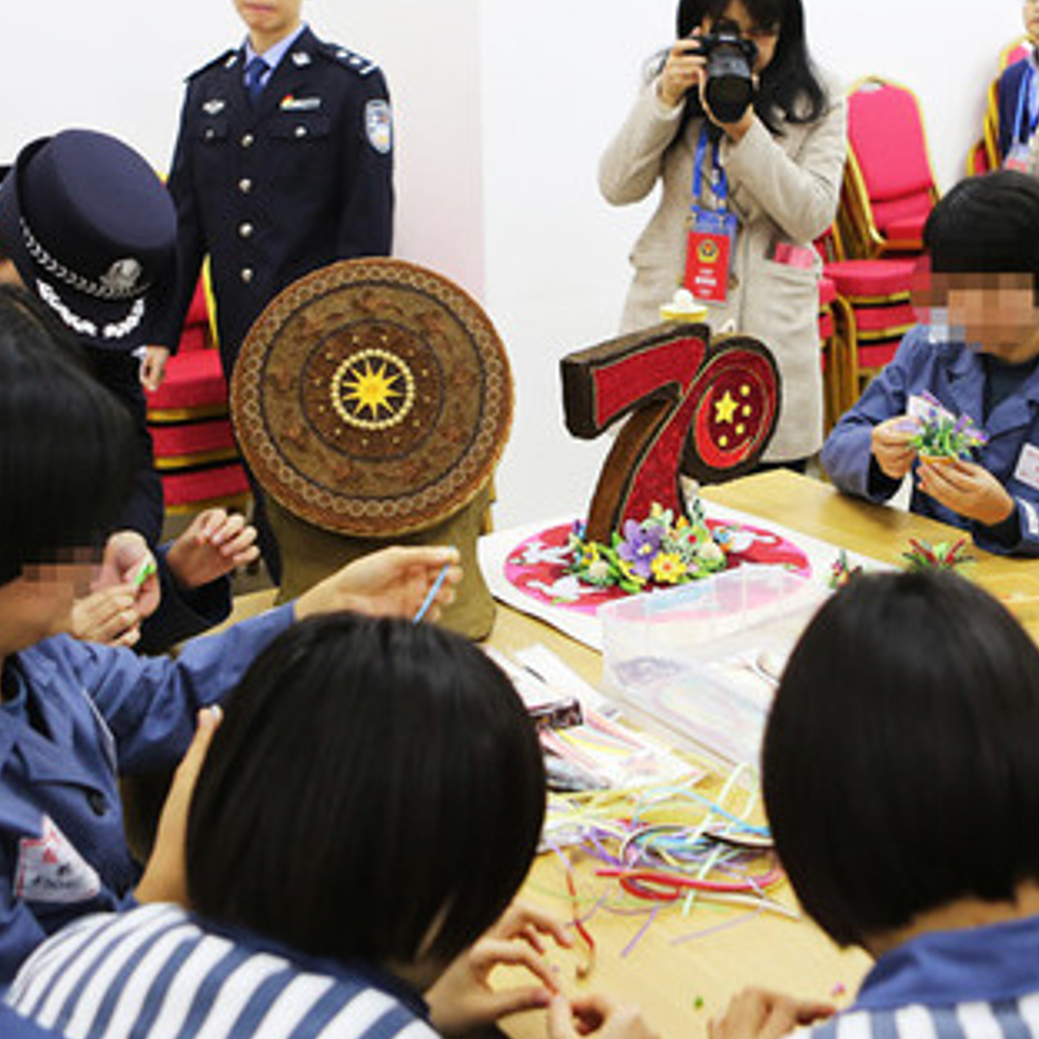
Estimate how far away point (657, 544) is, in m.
2.229
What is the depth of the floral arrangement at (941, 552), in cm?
226.0
